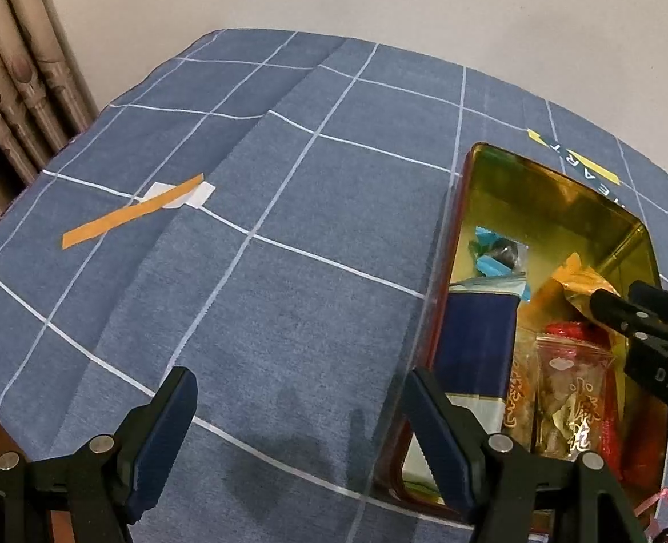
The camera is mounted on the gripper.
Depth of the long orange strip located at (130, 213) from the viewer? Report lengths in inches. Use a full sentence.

The distance between the lens and the long orange strip located at (130, 213) is 10 in.

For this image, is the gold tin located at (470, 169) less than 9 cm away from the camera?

no

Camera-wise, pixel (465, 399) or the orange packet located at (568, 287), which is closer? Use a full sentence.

Between pixel (465, 399) and the orange packet located at (568, 287), the one closer to the camera is pixel (465, 399).

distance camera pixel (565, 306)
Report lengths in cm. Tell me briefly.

The distance between the lens and pixel (565, 306) is 22 cm.

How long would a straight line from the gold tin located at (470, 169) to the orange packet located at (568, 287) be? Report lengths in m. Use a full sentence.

From the gold tin located at (470, 169) to the orange packet located at (568, 287) it is 0.10 m.

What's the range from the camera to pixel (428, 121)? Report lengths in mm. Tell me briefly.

Pixel (428, 121) is at a depth of 323 mm.

